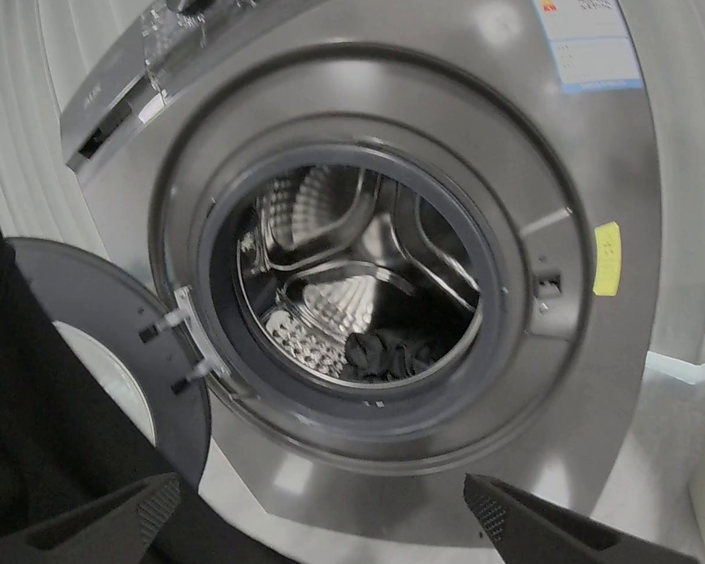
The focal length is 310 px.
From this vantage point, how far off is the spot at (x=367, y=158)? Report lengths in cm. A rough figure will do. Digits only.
23
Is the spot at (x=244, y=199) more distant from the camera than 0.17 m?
yes
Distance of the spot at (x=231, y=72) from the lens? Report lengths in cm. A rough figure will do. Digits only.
22
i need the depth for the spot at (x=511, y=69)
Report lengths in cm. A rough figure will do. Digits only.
18
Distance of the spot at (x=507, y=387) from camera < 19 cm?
no
